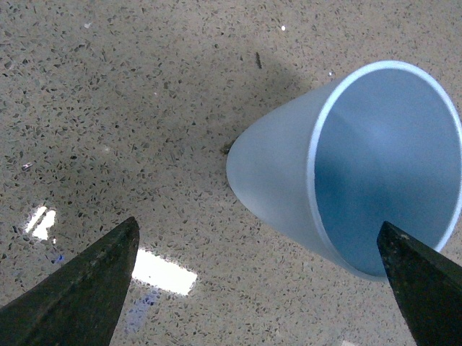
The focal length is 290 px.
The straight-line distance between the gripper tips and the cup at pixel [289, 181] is 0.020 metres.
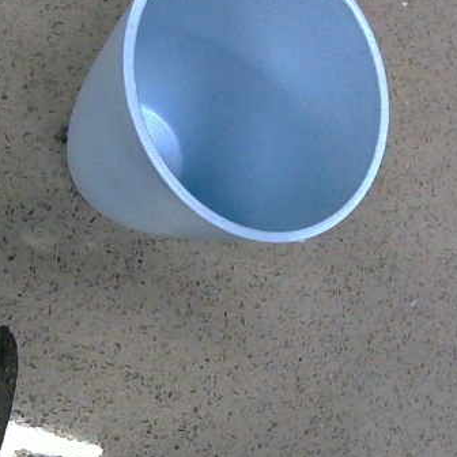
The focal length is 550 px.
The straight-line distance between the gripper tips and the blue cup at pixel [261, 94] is 0.117 metres.
